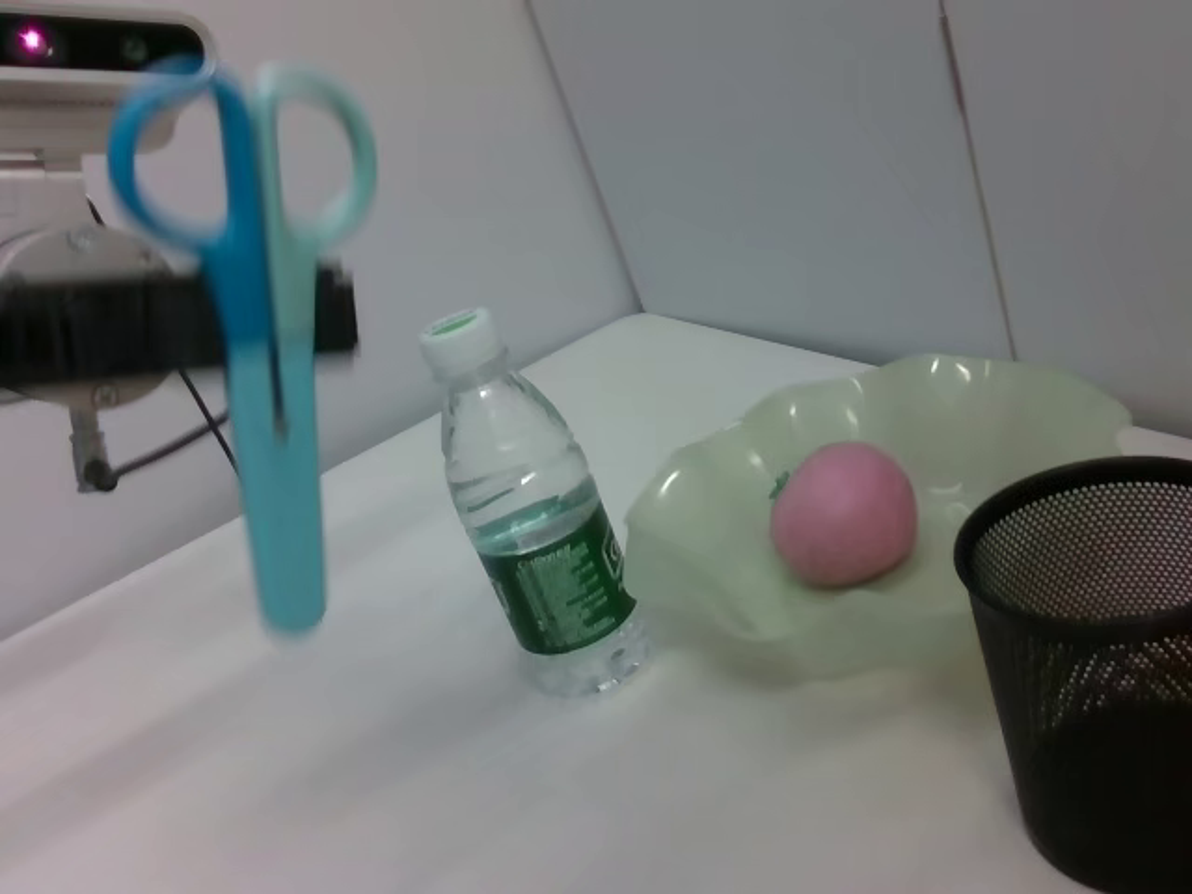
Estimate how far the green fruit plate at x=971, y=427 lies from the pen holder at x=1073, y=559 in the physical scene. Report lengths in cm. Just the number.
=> 18.5
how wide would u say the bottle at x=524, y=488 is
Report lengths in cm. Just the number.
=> 5.6
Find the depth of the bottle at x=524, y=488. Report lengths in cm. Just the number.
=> 46.3
